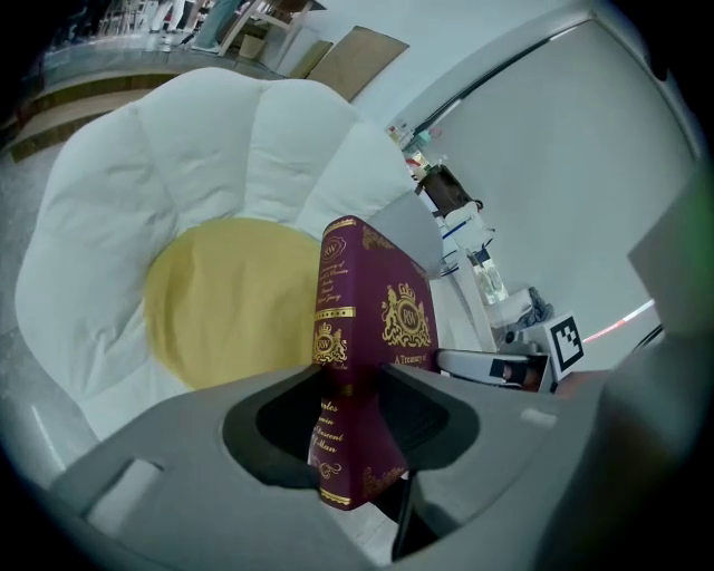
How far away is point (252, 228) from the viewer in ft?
1.046

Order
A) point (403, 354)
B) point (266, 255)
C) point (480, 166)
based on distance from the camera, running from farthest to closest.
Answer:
point (480, 166) > point (266, 255) > point (403, 354)

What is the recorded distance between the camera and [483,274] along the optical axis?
0.833 meters

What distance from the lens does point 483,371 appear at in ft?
0.455

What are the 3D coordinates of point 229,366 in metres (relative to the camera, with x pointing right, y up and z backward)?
(-0.180, -0.117, -0.191)

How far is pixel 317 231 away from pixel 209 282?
28.0 cm

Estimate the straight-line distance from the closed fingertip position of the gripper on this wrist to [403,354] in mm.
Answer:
32

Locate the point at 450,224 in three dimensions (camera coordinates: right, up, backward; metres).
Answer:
(0.484, 0.307, -0.777)

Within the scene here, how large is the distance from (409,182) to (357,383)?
53.2cm

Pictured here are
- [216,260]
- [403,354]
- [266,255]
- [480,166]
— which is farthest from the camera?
[480,166]

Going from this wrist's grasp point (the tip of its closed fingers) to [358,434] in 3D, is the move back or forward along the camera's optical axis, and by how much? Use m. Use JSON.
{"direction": "back", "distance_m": 0.023}

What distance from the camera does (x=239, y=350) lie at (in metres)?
0.206

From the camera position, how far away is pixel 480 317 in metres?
0.308

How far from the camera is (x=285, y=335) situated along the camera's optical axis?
25.8 centimetres

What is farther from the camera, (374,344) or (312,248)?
(312,248)

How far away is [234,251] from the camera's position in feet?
0.882

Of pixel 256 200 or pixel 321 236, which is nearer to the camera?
pixel 256 200

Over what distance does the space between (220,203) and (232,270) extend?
0.160 m

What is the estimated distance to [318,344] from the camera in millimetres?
102

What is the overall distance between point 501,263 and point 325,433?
3.940 ft

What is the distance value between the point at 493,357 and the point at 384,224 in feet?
1.258

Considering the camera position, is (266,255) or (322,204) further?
(322,204)

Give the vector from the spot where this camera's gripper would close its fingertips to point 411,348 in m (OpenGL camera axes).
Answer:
(0.037, -0.001, -0.021)

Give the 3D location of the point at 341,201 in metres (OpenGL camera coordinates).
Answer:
(-0.037, 0.211, -0.402)

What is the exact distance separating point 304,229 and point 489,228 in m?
0.859

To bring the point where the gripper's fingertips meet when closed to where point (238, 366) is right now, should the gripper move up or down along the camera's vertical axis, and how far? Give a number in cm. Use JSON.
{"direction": "down", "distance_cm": 6.4}

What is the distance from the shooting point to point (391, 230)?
43.1cm
